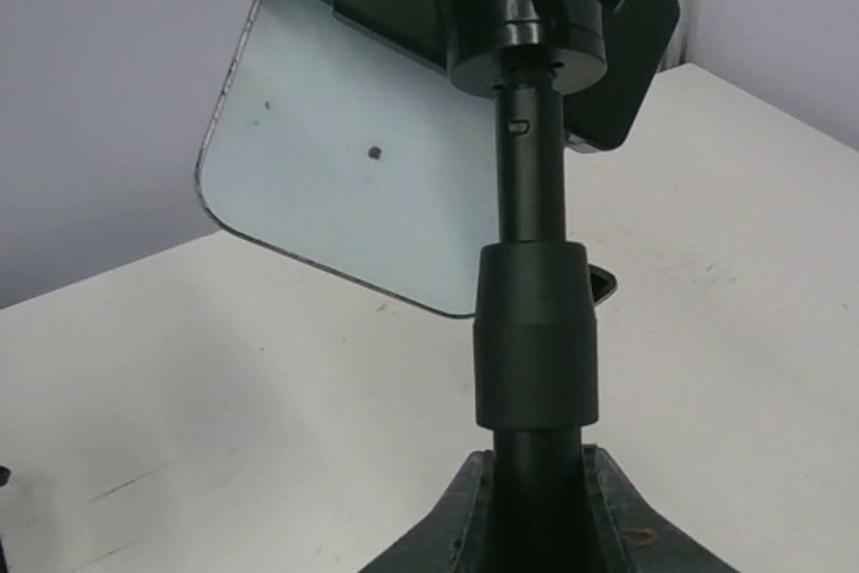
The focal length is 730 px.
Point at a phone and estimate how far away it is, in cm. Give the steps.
Location: (345, 171)
Edge pixels: (320, 268), (402, 55)
Apparent size = sqrt((402 - 320)^2 + (268 - 55)^2) = 228 px
True size ≈ 4.8 cm
Distance from the camera = focal length * true size / apparent size = 730 * 4.8 / 228 = 15.4 cm
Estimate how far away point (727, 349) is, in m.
0.491
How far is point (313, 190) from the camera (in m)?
0.154
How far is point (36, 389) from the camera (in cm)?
47.6
